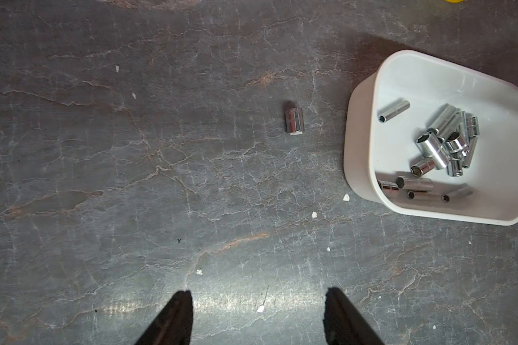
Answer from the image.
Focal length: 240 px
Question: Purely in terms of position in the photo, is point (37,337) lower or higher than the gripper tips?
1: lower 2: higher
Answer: 1: lower

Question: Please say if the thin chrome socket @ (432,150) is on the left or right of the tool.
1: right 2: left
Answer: 1: right

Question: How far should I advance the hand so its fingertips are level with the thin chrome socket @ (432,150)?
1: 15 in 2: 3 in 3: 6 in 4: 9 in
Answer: 4: 9 in

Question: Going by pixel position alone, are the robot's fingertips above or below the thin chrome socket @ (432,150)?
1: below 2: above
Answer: 1: below

